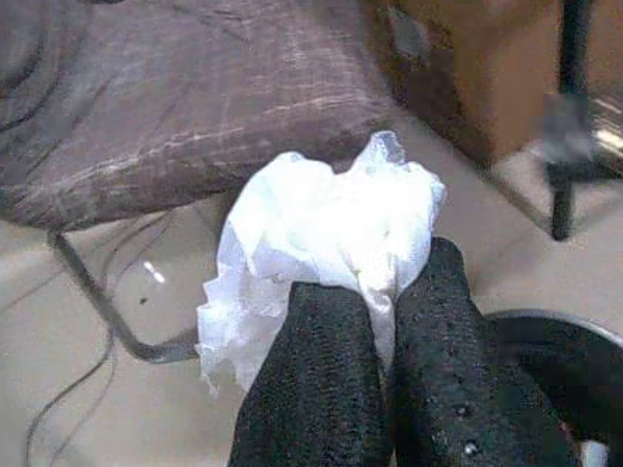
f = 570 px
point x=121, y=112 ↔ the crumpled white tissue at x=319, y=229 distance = 55.6 centimetres.
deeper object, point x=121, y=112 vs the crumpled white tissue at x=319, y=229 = Point x=121, y=112.
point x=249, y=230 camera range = 9.2 centimetres.
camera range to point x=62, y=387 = 89.2 centimetres.
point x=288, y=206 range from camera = 9.0 centimetres.
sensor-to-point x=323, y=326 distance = 7.0 centimetres.
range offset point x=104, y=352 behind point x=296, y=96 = 37.7 centimetres.
